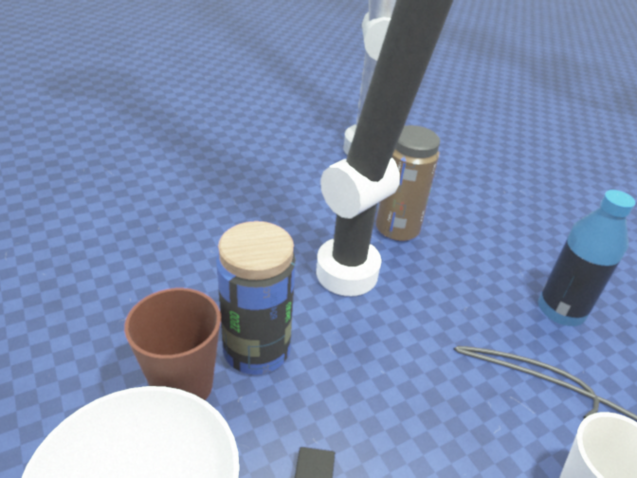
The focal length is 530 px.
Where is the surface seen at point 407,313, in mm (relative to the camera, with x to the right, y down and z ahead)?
(105, 88, 626)

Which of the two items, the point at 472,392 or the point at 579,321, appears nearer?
the point at 472,392

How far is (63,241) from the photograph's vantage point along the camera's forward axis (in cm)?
68.2

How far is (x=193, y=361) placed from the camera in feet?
1.500

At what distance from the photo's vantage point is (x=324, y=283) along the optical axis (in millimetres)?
642

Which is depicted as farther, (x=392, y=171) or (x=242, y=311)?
(x=392, y=171)

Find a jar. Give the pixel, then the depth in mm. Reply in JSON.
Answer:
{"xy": [412, 186], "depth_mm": 664}

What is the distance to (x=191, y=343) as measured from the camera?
0.534 meters

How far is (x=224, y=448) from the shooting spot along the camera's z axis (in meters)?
0.438

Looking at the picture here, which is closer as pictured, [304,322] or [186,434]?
[186,434]

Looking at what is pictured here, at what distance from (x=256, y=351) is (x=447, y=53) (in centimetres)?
103.0

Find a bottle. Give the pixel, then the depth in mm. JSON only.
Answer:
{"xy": [587, 261], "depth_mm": 568}

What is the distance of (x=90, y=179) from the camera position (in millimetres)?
786

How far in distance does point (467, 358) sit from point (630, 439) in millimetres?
174

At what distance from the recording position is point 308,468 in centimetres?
46.1

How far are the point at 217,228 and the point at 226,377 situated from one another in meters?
0.241

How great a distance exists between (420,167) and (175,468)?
418 millimetres

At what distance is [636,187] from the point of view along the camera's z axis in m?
0.882

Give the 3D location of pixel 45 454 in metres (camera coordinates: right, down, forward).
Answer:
(-0.206, 0.163, 0.413)
